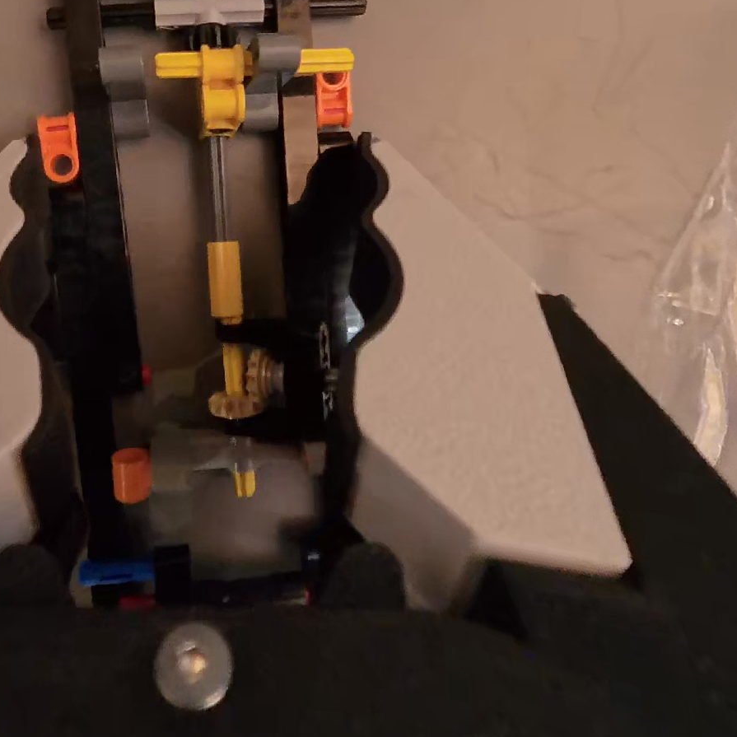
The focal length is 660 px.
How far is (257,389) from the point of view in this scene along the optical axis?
144 millimetres

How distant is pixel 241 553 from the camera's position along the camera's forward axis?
16.4cm

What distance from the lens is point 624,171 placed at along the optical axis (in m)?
0.17

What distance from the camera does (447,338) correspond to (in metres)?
0.09

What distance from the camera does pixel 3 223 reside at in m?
0.09

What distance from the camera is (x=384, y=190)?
0.11 m

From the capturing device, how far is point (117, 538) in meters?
0.15
